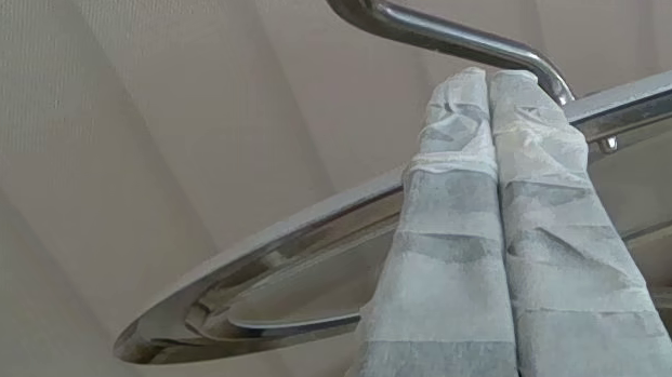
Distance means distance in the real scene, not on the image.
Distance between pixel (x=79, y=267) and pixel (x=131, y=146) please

7.1 centimeters.

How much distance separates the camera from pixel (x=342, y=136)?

37.3 centimeters.

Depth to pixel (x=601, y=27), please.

38.1 centimeters.

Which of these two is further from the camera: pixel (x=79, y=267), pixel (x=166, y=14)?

Pixel (x=79, y=267).

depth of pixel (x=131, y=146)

34.6 centimeters.

